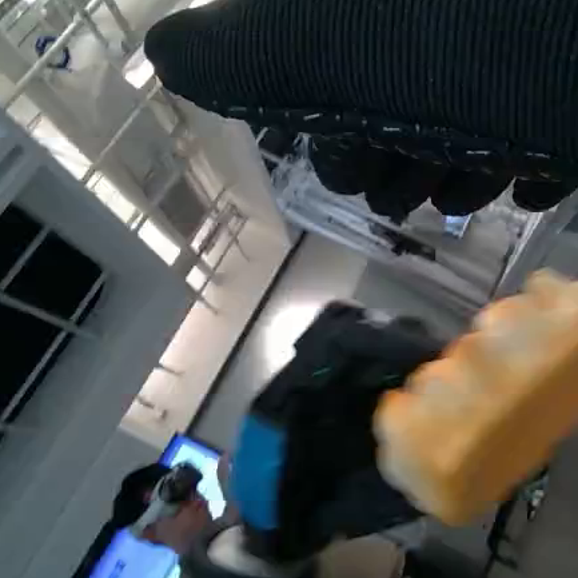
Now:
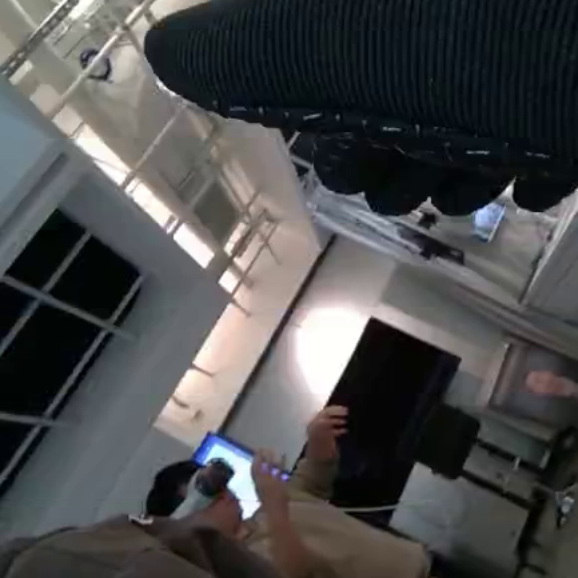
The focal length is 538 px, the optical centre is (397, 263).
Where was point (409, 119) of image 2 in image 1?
on the gripper
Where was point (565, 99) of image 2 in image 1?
on the gripper
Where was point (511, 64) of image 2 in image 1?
on the gripper
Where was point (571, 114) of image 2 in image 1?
on the gripper
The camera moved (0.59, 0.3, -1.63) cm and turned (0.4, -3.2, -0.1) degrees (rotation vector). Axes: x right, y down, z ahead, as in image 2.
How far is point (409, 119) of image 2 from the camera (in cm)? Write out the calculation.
Match in image 1: it moves with the camera, so can't triangulate
Depth: about 7.9 cm
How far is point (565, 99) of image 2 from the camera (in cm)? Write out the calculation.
Match in image 1: it moves with the camera, so can't triangulate
Depth: about 7.0 cm
